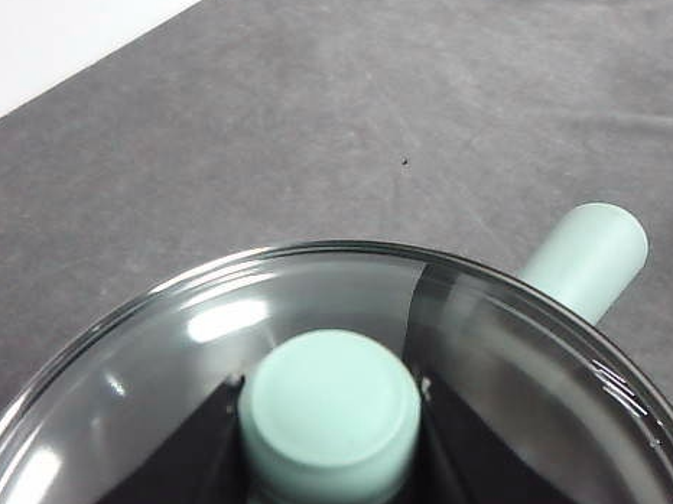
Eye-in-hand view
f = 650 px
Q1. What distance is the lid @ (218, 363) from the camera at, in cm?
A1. 16.8 centimeters

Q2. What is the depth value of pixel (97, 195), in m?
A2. 0.431 meters

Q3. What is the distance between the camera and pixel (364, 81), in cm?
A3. 52.8 centimeters

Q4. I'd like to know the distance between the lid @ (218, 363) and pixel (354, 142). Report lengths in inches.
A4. 12.8 inches

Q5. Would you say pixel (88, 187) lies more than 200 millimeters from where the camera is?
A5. Yes

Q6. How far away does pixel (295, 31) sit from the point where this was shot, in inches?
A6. 23.2 inches

